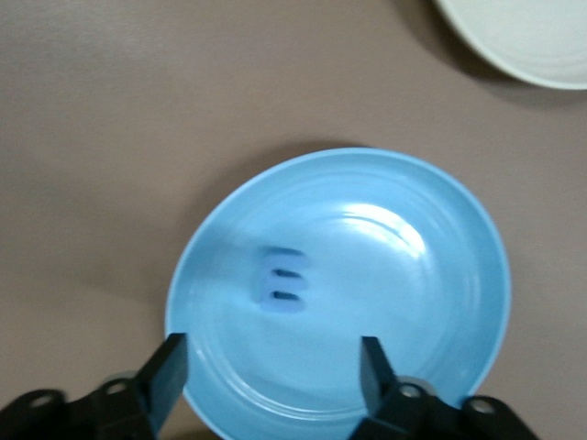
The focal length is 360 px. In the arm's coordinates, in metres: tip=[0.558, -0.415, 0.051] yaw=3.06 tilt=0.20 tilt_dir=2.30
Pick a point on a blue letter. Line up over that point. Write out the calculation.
Blue letter: pixel (283, 279)
Going straight down, the gripper lands at: (267, 313)
Gap right in the image ~ 0.010 m
Gap up in the image ~ 0.021 m
Image right, in the arm's axes = (cos(yaw), sin(yaw)) = (cos(3.06), sin(3.06)) = (-0.997, 0.082)
Image up, in the arm's axes = (-sin(yaw), cos(yaw)) = (-0.082, -0.997)
Move = gap right * image right + gap up * image up = 0.010 * (-0.997, 0.082) + 0.021 * (-0.082, -0.997) = (-0.012, -0.020) m
New position = tip + move = (0.558, -0.415) + (-0.012, -0.020) = (0.546, -0.435) m
Distance to move = sqrt((-0.012)**2 + (-0.020)**2) = 0.023 m
Lined up to begin with (within 0.02 m)? 0.023 >= 0.02, so no
